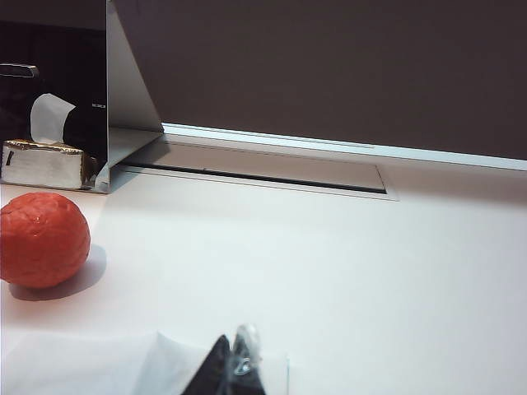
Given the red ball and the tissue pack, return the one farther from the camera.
The tissue pack
